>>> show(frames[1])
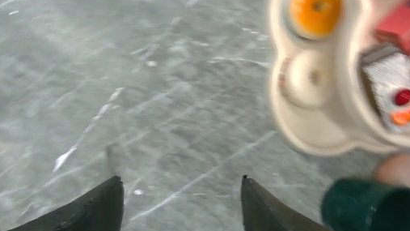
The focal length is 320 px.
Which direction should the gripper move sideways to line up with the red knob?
Right.
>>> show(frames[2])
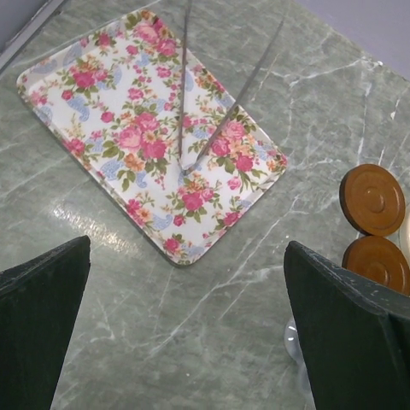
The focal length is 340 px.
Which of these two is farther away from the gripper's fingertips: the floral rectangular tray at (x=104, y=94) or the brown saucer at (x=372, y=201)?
The brown saucer.
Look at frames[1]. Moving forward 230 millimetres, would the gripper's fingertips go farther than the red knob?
Yes.
